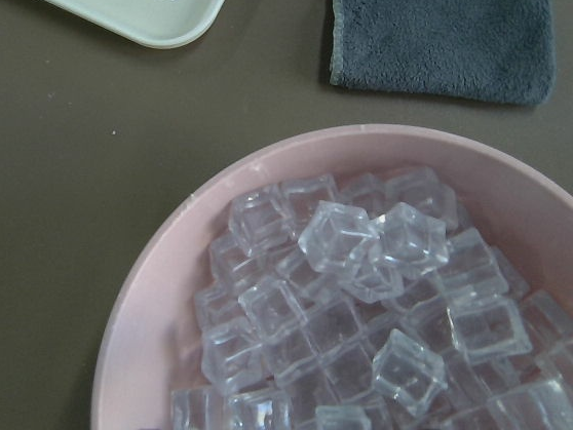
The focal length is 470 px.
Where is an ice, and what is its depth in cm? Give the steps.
Pixel: (407, 370)
Opposite edges: (392, 398), (426, 348)
Apparent size = √((426 − 392)² + (398 − 348)²) = 60 px
Physical size ≈ 2.5 cm
Depth = focal length × physical size / apparent size = 470 × 2.5 / 60 = 19.6 cm
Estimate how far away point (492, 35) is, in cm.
27.0
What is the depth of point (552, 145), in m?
0.270
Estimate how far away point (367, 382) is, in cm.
20.2
